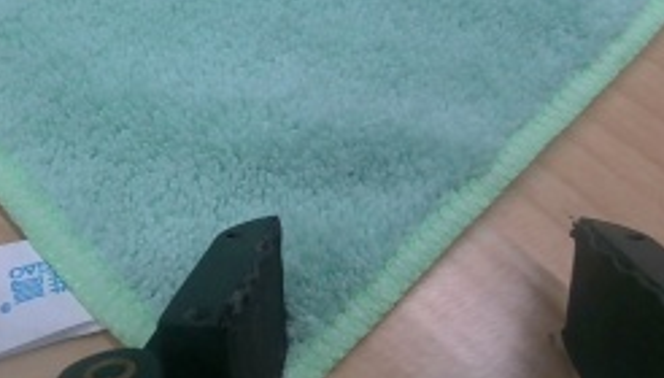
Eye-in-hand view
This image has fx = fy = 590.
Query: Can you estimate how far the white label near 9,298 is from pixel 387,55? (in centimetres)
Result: Roughly 8.8 centimetres.
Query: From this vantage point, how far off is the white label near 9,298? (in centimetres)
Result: That's 11.5 centimetres.
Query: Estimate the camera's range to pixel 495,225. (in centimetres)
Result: Somewhere near 11.6 centimetres.
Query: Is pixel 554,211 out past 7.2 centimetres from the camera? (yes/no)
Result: yes
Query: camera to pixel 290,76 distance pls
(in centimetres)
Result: I'd say 11.8 centimetres.
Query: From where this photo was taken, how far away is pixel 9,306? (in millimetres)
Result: Around 114 millimetres.
